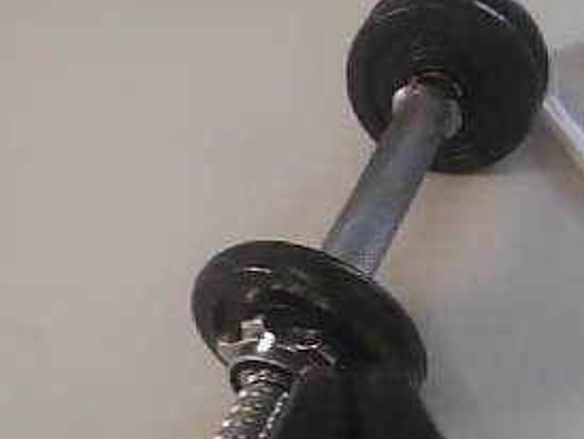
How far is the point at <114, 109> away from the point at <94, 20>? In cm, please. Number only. 9.0
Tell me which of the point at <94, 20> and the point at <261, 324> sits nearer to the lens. point at <261, 324>
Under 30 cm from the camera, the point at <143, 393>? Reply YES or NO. NO.
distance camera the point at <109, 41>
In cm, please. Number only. 60.3
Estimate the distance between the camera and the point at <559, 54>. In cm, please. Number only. 55.3
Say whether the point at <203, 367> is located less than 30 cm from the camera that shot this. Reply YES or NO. NO.
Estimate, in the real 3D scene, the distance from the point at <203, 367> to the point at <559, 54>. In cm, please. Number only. 26.2
